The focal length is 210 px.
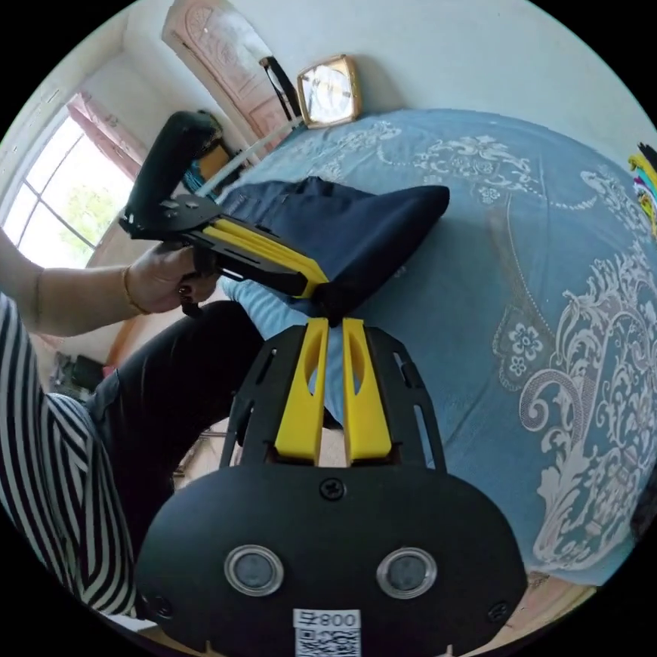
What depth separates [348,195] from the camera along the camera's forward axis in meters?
0.360

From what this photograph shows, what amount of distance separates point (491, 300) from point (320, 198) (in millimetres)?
357

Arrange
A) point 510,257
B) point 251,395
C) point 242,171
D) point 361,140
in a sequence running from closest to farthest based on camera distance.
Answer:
point 251,395, point 510,257, point 361,140, point 242,171

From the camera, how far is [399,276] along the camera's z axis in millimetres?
253

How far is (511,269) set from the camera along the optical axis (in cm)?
19.2

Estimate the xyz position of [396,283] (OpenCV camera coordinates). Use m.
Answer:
(0.083, -0.055, 0.250)

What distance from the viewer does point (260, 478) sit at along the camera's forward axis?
0.152ft

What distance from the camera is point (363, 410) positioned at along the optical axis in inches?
2.82

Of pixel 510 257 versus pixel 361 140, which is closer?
pixel 510 257

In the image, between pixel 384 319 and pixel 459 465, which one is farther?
pixel 384 319

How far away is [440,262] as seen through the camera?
0.777ft

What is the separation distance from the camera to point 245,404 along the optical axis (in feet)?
0.239

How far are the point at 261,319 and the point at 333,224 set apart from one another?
19.2cm

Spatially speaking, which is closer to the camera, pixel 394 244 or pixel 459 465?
pixel 459 465

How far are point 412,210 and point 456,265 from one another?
87mm

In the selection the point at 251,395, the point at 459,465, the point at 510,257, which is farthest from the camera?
the point at 510,257

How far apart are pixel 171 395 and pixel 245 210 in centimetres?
50.7

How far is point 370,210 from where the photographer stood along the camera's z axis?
0.942 ft

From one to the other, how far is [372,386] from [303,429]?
3.1cm

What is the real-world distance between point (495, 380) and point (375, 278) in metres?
0.162

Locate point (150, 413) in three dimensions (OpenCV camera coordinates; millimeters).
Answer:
(-288, 137, 259)

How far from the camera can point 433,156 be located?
34.4 centimetres

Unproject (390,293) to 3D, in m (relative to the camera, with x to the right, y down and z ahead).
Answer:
(0.074, -0.042, 0.247)
